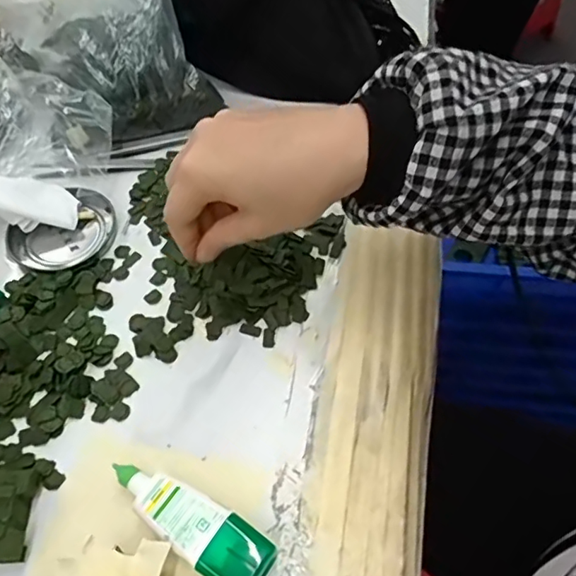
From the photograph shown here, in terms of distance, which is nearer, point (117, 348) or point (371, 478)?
point (371, 478)

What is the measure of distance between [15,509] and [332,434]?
17.5cm

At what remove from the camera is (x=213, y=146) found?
0.28 m

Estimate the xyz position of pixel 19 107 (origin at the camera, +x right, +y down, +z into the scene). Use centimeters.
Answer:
(-21.5, -14.4, 43.4)

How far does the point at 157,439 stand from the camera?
12.21 inches

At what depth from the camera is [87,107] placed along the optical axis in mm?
392

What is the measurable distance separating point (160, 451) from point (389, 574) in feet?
0.46

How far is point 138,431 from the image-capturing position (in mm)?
313

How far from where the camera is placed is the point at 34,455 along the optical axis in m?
0.30

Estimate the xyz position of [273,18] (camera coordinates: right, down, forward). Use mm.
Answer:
(-12, -216, 447)

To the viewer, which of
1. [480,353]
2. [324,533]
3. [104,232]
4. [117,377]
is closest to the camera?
[324,533]

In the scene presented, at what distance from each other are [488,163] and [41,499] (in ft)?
0.98

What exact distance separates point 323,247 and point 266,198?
0.374ft

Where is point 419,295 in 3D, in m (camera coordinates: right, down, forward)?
(0.088, 0.006, 0.365)

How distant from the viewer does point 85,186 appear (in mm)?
421

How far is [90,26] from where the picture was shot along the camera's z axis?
1.406 feet

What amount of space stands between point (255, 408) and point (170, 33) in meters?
0.30

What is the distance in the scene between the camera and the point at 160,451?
0.30 m

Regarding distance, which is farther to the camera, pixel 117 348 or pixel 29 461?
pixel 117 348

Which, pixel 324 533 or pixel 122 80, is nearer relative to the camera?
pixel 324 533

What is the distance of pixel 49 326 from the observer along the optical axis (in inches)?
13.88

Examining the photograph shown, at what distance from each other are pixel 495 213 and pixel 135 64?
0.964 ft

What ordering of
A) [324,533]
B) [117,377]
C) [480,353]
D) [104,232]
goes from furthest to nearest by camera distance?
[480,353]
[104,232]
[117,377]
[324,533]
